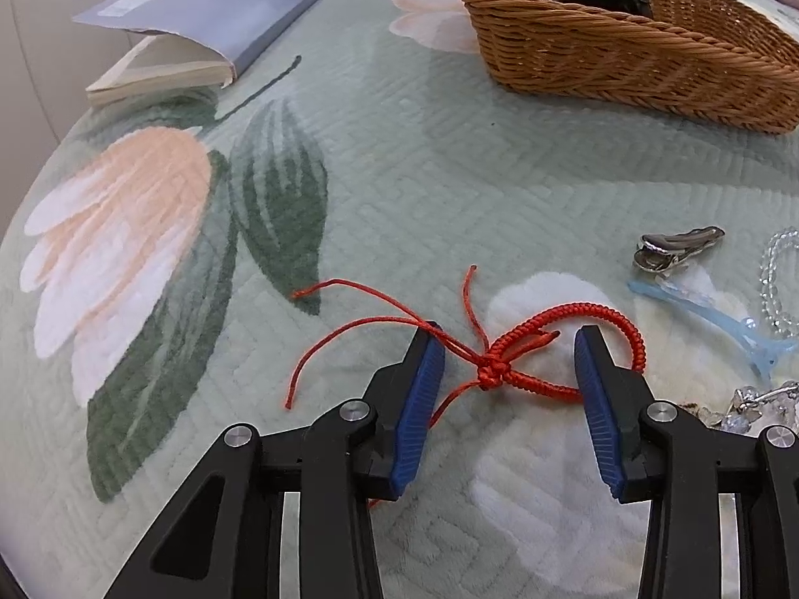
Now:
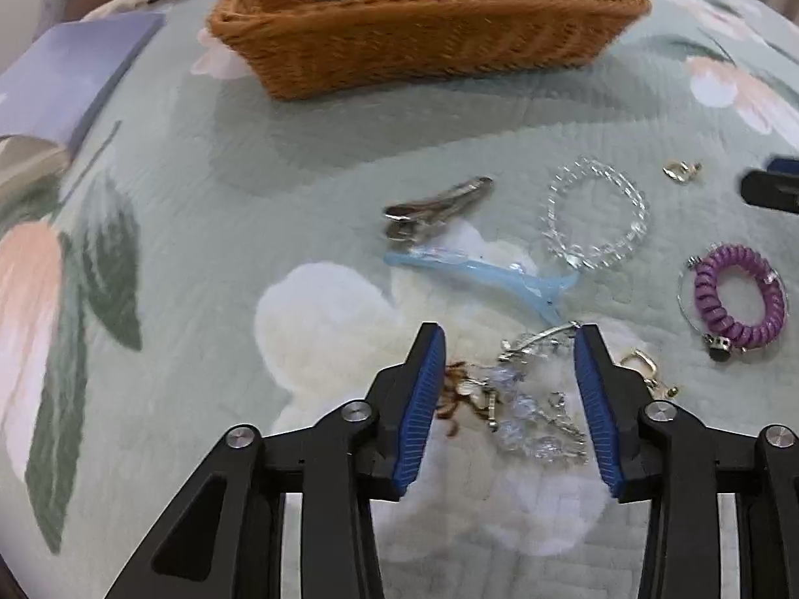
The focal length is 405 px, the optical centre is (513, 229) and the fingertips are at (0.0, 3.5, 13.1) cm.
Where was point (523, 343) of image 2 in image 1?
[760, 396]
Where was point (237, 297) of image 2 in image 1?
[465, 289]
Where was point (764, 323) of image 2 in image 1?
out of view
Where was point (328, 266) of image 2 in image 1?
[574, 280]
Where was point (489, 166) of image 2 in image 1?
[716, 217]
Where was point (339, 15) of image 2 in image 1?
[611, 24]
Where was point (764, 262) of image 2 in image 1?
out of view
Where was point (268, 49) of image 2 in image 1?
[523, 34]
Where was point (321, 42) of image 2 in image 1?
[577, 44]
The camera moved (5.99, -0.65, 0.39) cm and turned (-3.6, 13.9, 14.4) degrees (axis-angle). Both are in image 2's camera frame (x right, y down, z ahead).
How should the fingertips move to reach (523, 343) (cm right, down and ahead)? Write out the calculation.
Same point in image 1: (760, 396)
Lens distortion: too large to triangulate
Depth ≈ 14.0 cm
Right of the camera = (x - centre x) · depth / focal length = (523 - 513) · 14.0 / 405 = 0.3 cm
Down from the camera = (y - centre y) · depth / focal length = (343 - 229) · 14.0 / 405 = 3.9 cm
From the fingertips = (right, down, depth) - fingertips = (0.3, 3.9, 14.0) - (0.0, 3.5, 13.1) = (0.3, 0.4, 0.9) cm
Would the fingertips close on that exact spot? maybe
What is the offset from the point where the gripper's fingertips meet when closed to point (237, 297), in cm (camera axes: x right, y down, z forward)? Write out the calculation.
Same point in image 1: (465, 289)
Lens distortion: too large to triangulate
Depth ≈ 12.6 cm
Right of the camera ≈ -10.5 cm
Down from the camera ≈ 2.6 cm
From the fingertips = (right, down, depth) - fingertips = (-10.5, 2.6, 12.6) - (0.0, 3.5, 13.1) = (-10.5, -0.9, -0.5) cm
Would the fingertips close on that exact spot? no
